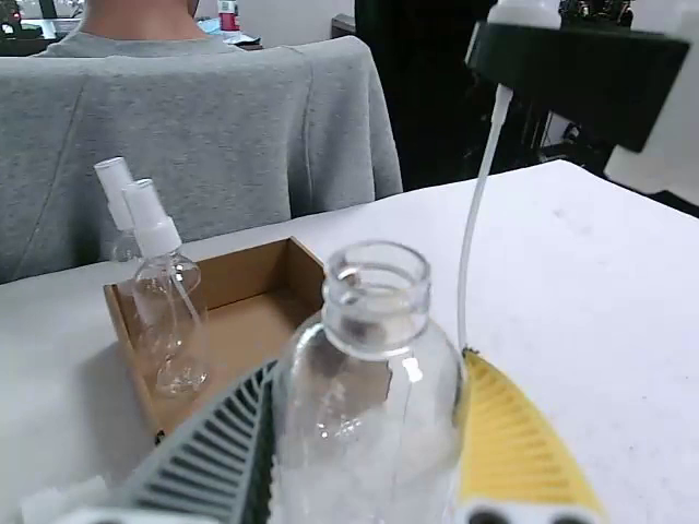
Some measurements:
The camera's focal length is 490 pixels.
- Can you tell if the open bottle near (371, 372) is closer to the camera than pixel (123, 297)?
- yes
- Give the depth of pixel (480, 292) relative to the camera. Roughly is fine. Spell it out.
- forty-five centimetres
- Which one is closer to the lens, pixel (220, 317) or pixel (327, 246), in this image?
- pixel (220, 317)
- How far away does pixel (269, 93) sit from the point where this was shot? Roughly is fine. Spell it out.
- forty-seven centimetres
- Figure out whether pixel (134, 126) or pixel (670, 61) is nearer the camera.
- pixel (670, 61)
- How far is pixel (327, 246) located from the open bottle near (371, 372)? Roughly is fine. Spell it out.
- forty-one centimetres
